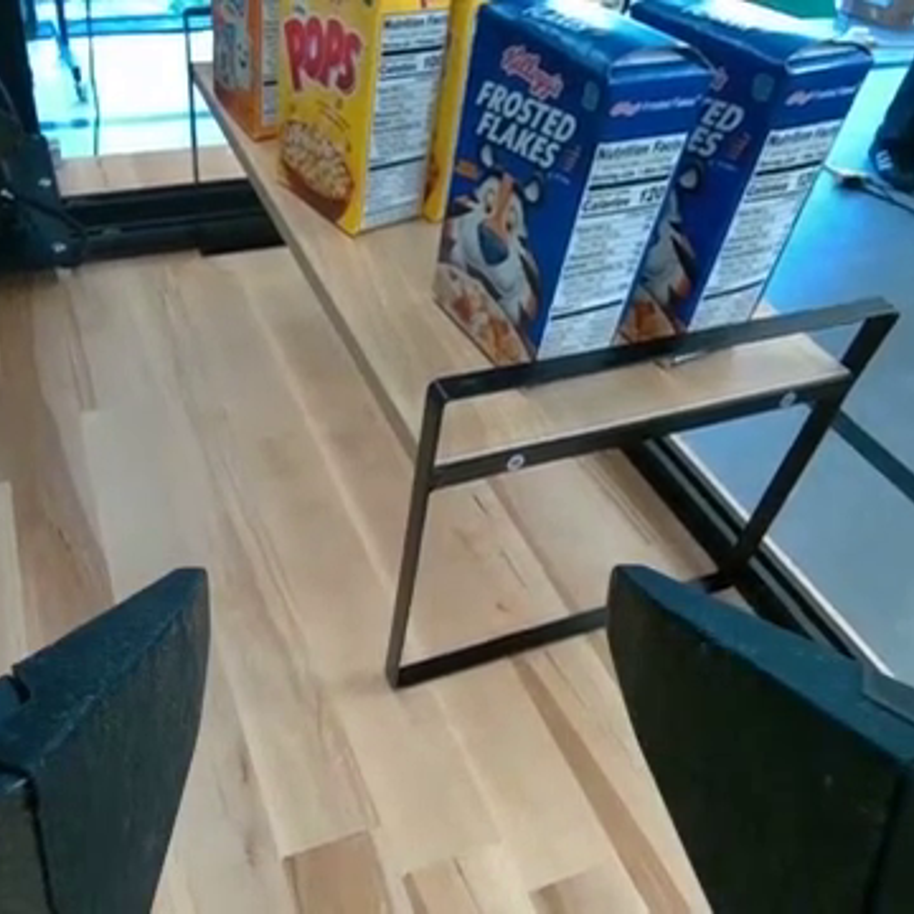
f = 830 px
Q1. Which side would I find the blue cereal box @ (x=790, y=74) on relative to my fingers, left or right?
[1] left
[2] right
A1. [2] right

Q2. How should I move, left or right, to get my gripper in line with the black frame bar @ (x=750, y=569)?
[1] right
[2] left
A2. [1] right

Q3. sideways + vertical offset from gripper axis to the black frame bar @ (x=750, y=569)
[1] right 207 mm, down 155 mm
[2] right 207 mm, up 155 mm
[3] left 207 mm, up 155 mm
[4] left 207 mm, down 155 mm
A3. [1] right 207 mm, down 155 mm

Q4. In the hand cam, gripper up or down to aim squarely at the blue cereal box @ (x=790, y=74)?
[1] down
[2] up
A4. [2] up

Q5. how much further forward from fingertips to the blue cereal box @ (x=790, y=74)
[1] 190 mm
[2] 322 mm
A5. [1] 190 mm

